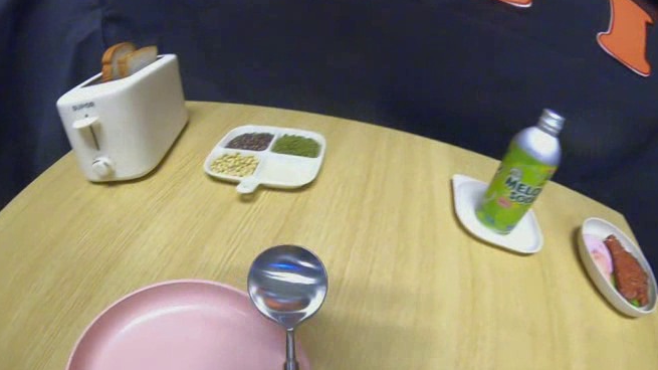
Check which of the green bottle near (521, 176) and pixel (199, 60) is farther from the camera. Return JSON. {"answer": "pixel (199, 60)"}
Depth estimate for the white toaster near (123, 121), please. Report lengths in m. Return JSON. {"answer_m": 0.377}
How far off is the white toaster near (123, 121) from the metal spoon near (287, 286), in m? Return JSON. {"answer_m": 0.373}
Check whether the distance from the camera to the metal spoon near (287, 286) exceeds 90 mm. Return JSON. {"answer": true}
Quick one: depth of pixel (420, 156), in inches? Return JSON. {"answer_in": 22.8}
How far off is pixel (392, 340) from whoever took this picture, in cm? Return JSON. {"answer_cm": 26.9}
